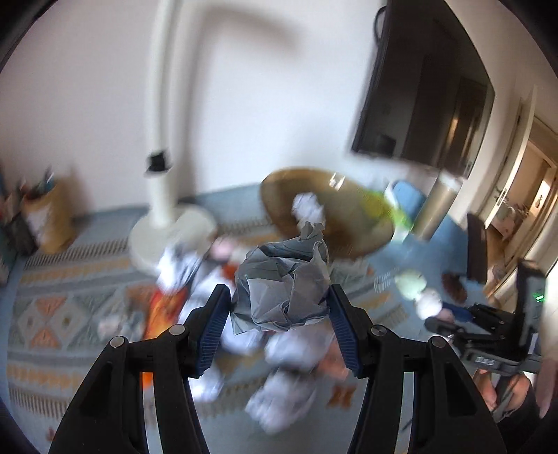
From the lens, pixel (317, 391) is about 205 millimeters away.
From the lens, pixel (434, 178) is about 744 millimeters away.
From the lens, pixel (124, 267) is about 280 millimeters away.
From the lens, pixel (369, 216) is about 448 millimeters away.
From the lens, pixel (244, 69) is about 294 millimeters away.
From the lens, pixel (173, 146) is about 339 millimeters away.
